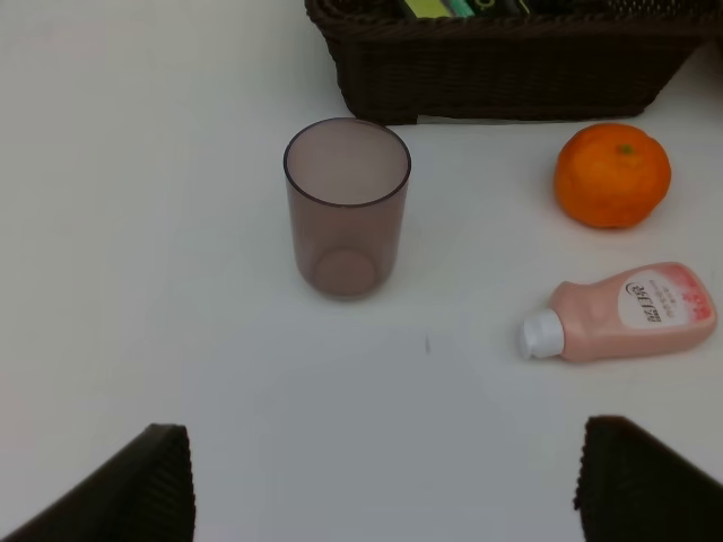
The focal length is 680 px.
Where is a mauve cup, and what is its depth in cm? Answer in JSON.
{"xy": [346, 206], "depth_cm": 35.5}
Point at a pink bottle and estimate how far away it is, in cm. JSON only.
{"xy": [627, 325], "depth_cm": 39.9}
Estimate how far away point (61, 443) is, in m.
0.385
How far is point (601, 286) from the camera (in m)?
0.419
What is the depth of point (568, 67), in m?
0.493
